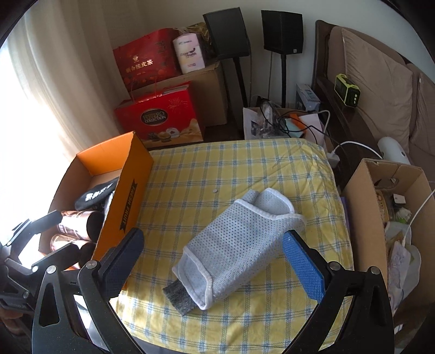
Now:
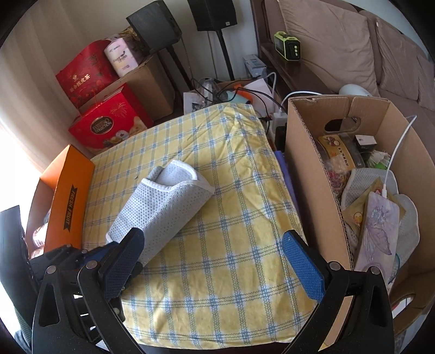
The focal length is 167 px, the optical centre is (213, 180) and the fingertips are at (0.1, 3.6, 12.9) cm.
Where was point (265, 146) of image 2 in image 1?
[335, 191]
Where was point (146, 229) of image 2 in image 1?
[251, 256]
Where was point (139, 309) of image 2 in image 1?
[211, 323]
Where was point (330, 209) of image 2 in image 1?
[379, 251]
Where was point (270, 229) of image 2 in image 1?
[336, 260]
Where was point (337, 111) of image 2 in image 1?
[388, 173]
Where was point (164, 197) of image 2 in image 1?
[268, 224]
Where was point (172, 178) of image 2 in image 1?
[271, 206]
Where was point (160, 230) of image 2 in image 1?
[264, 257]
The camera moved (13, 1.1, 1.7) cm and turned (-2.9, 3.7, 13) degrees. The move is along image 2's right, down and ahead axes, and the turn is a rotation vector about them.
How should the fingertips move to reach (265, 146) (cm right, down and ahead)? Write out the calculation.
In image 1: (335, 191)
Lens distortion: too large to triangulate
Depth ≈ 25.3 cm
Right of the camera ≈ 8.2 cm
Down from the camera ≈ -5.4 cm
Offset = (right, down, depth) - fingertips = (8.2, -5.4, 25.3) - (0.1, 3.6, 12.9) = (8.1, -9.0, 12.4) cm
Between the fingers? no
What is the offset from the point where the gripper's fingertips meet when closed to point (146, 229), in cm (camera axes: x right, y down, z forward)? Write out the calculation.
In image 1: (251, 256)
Lens distortion: too large to triangulate
Depth ≈ 16.0 cm
Right of the camera ≈ -7.0 cm
Down from the camera ≈ 5.2 cm
Offset = (right, down, depth) - fingertips = (-7.0, 5.2, 16.0) - (0.1, 3.6, 12.9) = (-7.1, 1.6, 3.1) cm
Between the fingers? no
